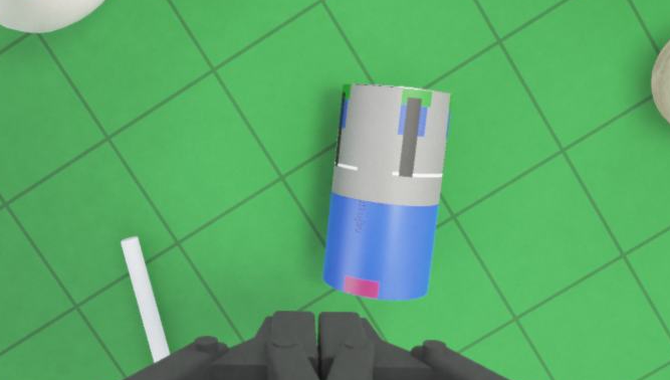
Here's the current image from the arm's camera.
Prompt: how far apart the spot at pixel (x=209, y=24) and the battery @ (x=386, y=190)
Answer in cm. Format: JSON
Response: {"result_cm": 8.1}

Prompt: The spot at pixel (x=565, y=324): how much farther than the battery @ (x=386, y=190)? Answer in cm. Format: JSON
Response: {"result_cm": 4.2}

Prompt: How far does the camera sit from the spot at pixel (x=209, y=24)? Answer in cm. Format: JSON
Response: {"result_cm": 19.8}

Prompt: Quick one: depth of the spot at pixel (x=258, y=124)? Answer in cm. Format: JSON
Response: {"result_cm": 20.3}

